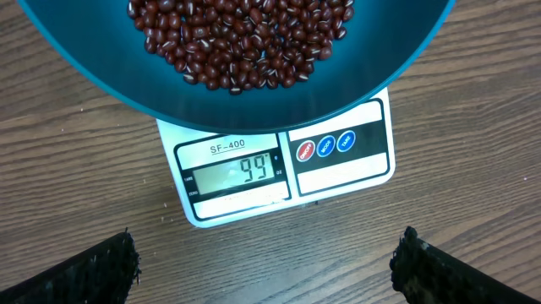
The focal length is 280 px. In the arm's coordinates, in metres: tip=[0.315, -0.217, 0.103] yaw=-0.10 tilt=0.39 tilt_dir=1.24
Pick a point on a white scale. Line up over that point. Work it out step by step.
White scale: pixel (247, 176)
Where the gripper would land: (257, 191)
Error right in the picture ≈ -0.007 m
Error up in the picture ≈ 0.011 m
Picture right, in the arm's axes = (cos(yaw), sin(yaw)) = (cos(-0.10), sin(-0.10)) = (0.995, -0.100)
Picture up, in the arm's axes = (-sin(yaw), cos(yaw)) = (0.100, 0.995)
Move = error right × picture right + error up × picture up = -0.007 × (0.995, -0.100) + 0.011 × (0.100, 0.995) = (-0.006, 0.012) m
Goal = tip + move = (0.315, -0.217) + (-0.006, 0.012) = (0.309, -0.205) m
Distance to move = √((-0.006)² + 0.012²) = 0.013 m
Lined up to begin with (within 0.02 m)? 0.013 < 0.02, so yes
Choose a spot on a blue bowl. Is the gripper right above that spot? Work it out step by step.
Blue bowl: pixel (87, 28)
Where the gripper would land: (257, 191)
Error right in the picture ≈ -0.074 m
Error up in the picture ≈ 0.083 m
Picture right, in the arm's axes = (cos(yaw), sin(yaw)) = (cos(-0.10), sin(-0.10)) = (0.995, -0.100)
Picture up, in the arm's axes = (-sin(yaw), cos(yaw)) = (0.100, 0.995)
Move = error right × picture right + error up × picture up = -0.074 × (0.995, -0.100) + 0.083 × (0.100, 0.995) = (-0.065, 0.090) m
Goal = tip + move = (0.315, -0.217) + (-0.065, 0.090) = (0.250, -0.127) m
Distance to move = √((-0.065)² + 0.090²) = 0.111 m
Lined up (within 0.02 m)? 0.111 ≥ 0.02, so no
